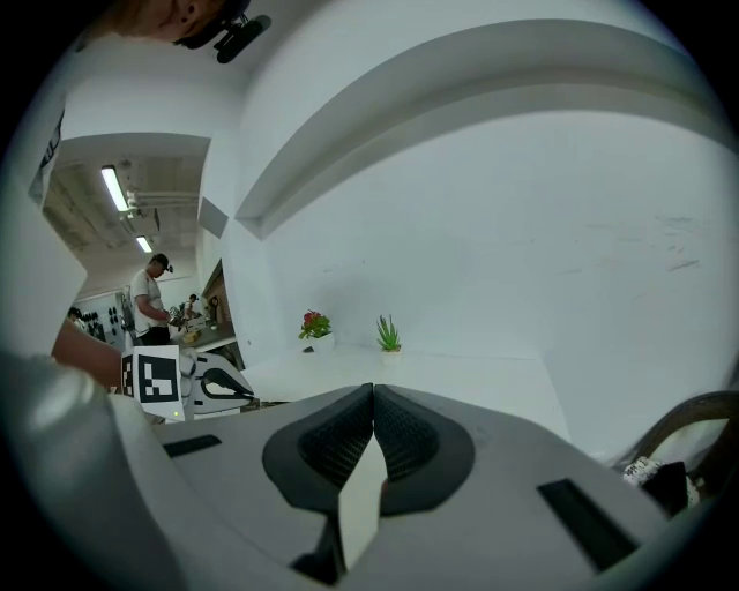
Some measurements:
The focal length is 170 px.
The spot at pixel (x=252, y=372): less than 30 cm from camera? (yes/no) No
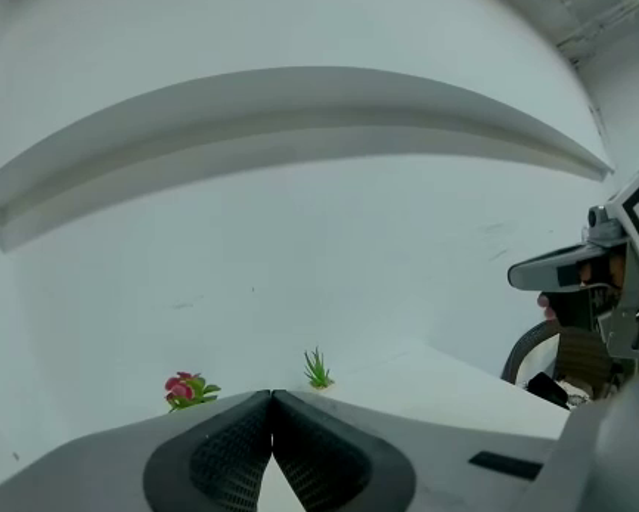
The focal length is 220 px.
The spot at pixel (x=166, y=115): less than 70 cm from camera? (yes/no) Yes
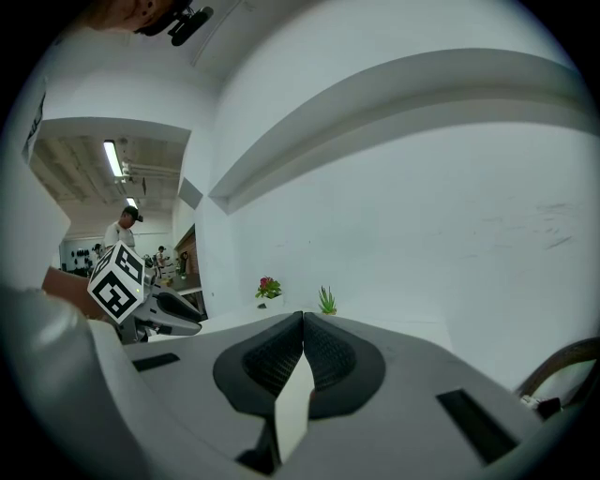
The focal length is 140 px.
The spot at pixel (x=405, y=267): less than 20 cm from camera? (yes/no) No
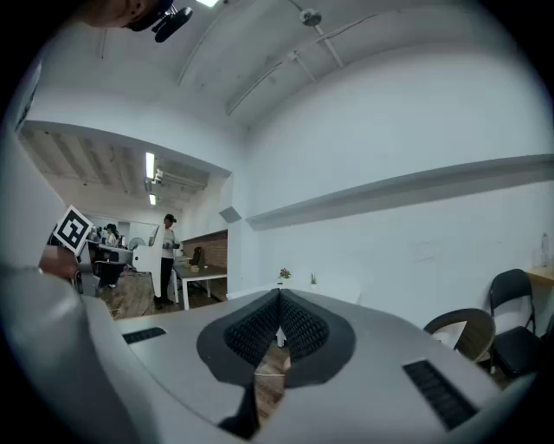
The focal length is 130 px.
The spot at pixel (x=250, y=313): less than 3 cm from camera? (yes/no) No
